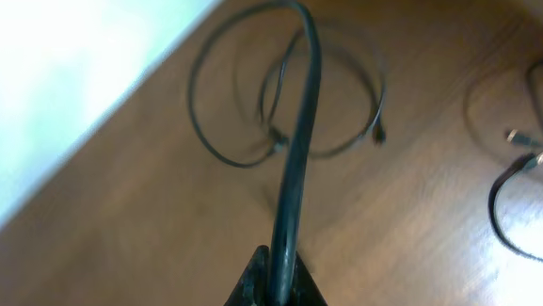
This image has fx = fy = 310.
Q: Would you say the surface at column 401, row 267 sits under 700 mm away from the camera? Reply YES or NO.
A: YES
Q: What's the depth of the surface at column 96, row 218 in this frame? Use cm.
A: 54.7 cm
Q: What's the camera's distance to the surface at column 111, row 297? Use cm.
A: 51.5 cm
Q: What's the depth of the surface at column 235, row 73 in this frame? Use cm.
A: 53.7 cm
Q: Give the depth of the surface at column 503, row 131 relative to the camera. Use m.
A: 0.430 m
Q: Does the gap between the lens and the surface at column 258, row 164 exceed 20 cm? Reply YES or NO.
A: YES
